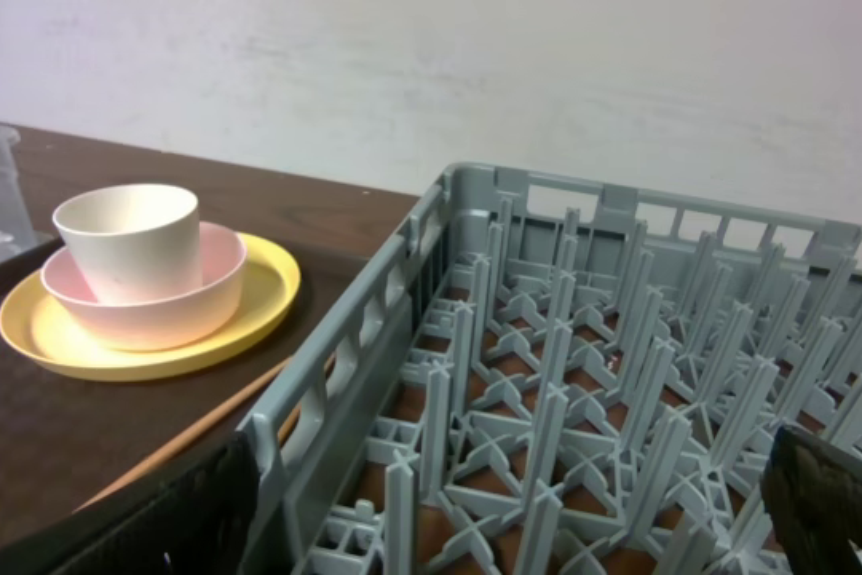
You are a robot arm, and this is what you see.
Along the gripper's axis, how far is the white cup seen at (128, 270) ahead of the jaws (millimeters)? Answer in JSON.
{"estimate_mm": 209}

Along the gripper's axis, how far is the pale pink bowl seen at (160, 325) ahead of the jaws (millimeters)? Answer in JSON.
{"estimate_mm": 211}

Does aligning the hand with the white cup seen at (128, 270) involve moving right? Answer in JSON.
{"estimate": false}

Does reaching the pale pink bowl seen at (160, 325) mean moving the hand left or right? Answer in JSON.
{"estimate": "left"}

